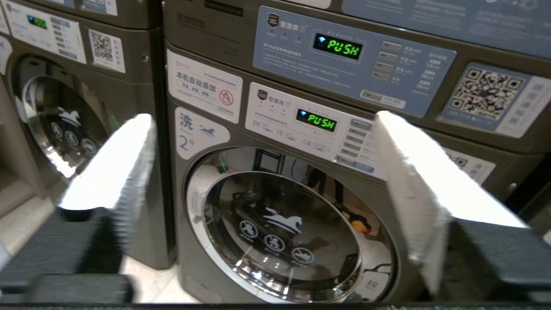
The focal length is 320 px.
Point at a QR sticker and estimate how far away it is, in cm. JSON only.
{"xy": [486, 90], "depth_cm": 42.0}
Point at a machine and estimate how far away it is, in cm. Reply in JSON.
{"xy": [81, 67], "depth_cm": 81.7}
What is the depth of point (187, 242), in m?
1.019
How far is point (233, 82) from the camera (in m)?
0.600
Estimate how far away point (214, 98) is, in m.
0.646
